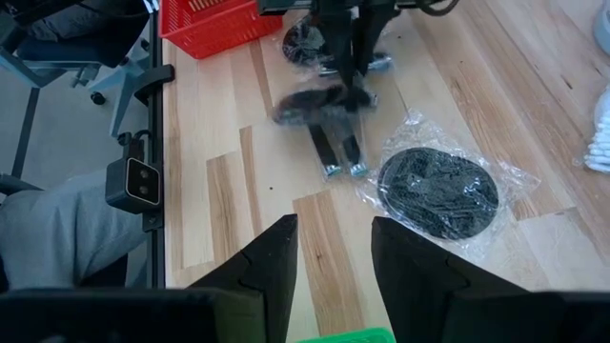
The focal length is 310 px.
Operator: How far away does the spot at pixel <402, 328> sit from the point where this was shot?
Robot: 8.0 cm from the camera.
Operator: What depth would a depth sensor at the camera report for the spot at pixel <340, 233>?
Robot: The depth is 27.8 cm.
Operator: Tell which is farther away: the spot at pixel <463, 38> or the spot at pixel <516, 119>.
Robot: The more distant is the spot at pixel <463, 38>.
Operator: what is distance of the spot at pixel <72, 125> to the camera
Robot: Roughly 169.3 cm.
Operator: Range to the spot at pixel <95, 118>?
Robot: The depth is 166.4 cm.
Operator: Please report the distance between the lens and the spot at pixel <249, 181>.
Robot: It's roughly 32.2 cm from the lens.
